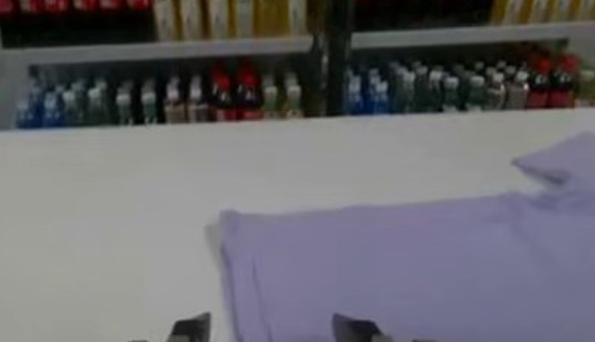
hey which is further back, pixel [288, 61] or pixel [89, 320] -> Pixel [288, 61]
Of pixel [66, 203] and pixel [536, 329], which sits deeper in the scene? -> Pixel [66, 203]
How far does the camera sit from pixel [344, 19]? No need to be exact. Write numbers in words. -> One hundred thirty-two centimetres
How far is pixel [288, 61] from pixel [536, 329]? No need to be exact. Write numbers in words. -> One hundred thirty-nine centimetres
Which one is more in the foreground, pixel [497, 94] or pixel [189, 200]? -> Pixel [189, 200]
